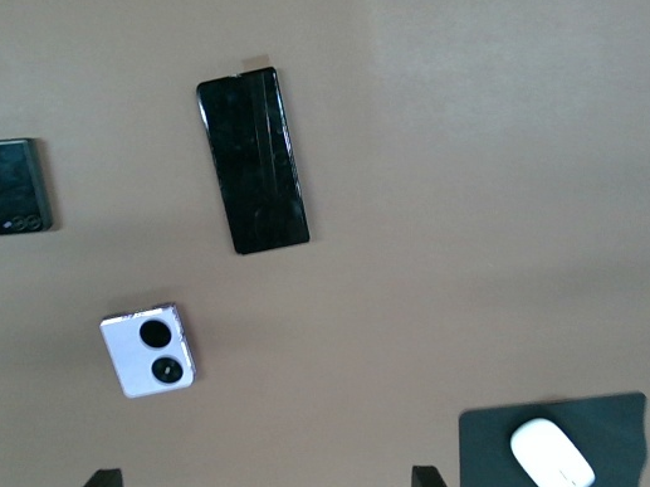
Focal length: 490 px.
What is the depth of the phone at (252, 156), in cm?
42.4
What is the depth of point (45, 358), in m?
0.500
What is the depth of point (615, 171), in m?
0.454
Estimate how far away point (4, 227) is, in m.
0.448
